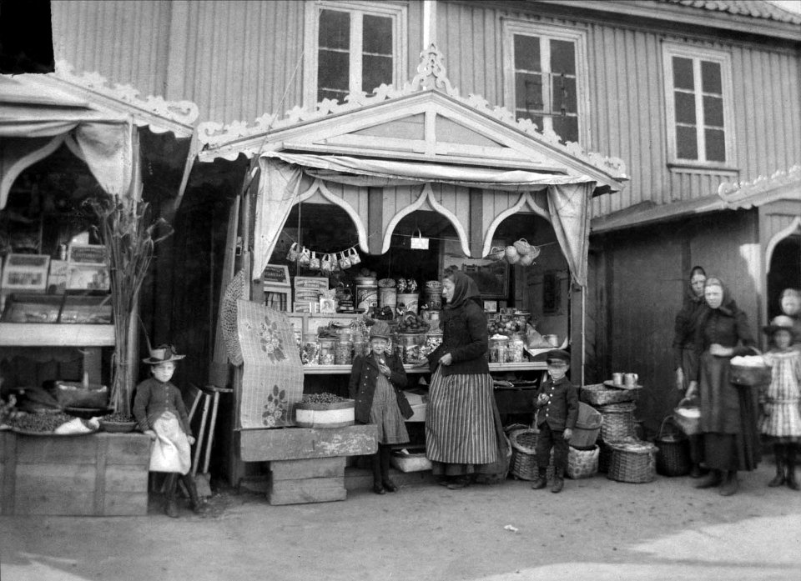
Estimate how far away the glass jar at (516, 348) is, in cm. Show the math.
Edge pixels: (515, 334), (515, 362)
Physical span: about 32.3 cm
Span in the image = 362 - 334 = 28 px
Focal length: about 680 px
Distance = focal length * physical span / span in the image = 680 * 32.3 / 28 = 784.4 cm
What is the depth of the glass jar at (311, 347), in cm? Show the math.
Edge pixels: (311, 332), (310, 365)
Physical span: about 33.7 cm
Span in the image = sqrt((311 - 310)^2 + (365 - 332)^2) = 33 px
Distance = focal length * physical span / span in the image = 680 * 33.7 / 33 = 694.4 cm
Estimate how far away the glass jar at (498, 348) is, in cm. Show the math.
Edge pixels: (498, 334), (499, 363)
Physical span: about 32.3 cm
Span in the image = sqrt((499 - 498)^2 + (363 - 334)^2) = 29 px
Distance = focal length * physical span / span in the image = 680 * 32.3 / 29 = 757.4 cm
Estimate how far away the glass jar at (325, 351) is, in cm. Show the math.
Edge pixels: (326, 337), (326, 365)
Physical span: about 28.5 cm
Span in the image = 365 - 337 = 28 px
Distance = focal length * physical span / span in the image = 680 * 28.5 / 28 = 692.1 cm
